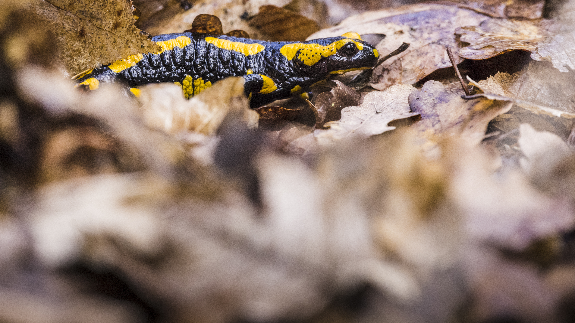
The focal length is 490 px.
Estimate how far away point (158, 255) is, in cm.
6.9
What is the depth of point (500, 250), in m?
0.074
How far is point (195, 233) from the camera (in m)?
0.070
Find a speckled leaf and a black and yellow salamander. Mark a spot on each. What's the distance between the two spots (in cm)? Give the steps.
Speckled leaf: pixel (413, 32), depth: about 16.1 cm
Black and yellow salamander: pixel (238, 60), depth: about 18.0 cm
Offset across the image: about 6.0 cm
Depth offset = 18.0 - 16.1 = 1.9 cm
Total distance = sqrt(offset across the image^2 + depth offset^2) = sqrt(6.0^2 + 1.9^2) = 6.3 cm
